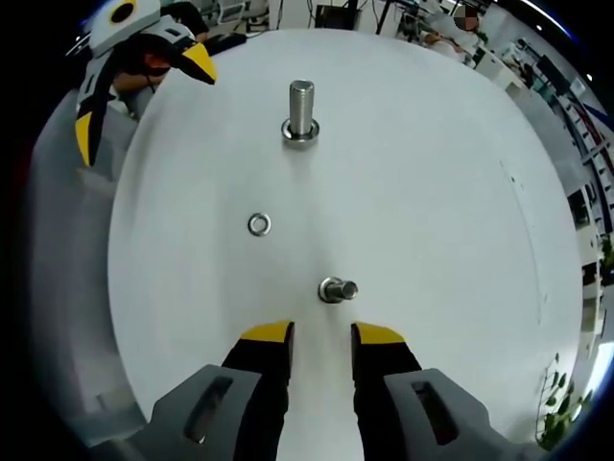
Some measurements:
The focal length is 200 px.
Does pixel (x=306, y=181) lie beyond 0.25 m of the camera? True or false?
false
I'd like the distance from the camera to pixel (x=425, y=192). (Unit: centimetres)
The camera is 18.0 cm from pixel (x=425, y=192).
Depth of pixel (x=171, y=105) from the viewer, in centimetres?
19.9 cm.
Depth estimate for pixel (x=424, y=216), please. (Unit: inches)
6.8 in from the camera.
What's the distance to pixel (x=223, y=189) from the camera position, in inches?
About 6.5 in.
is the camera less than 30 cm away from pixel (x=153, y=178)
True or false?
true
